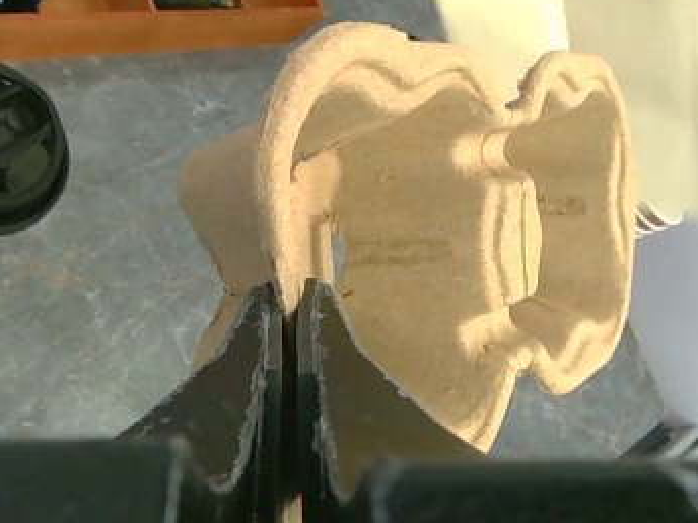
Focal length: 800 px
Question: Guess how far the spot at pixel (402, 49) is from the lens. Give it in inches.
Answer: 6.2

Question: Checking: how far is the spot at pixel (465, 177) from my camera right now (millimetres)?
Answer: 201

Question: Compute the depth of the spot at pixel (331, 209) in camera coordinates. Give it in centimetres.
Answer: 20.8

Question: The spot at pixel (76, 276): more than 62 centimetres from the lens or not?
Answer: No.

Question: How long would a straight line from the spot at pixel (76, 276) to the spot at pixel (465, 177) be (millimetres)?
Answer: 342

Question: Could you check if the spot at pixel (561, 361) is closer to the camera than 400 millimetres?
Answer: Yes.

